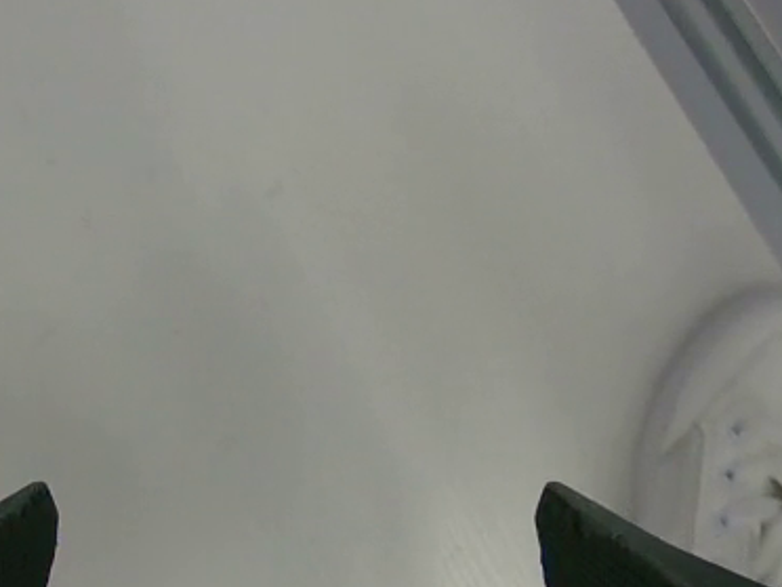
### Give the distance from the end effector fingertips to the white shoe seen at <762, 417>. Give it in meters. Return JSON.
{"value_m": 0.256}

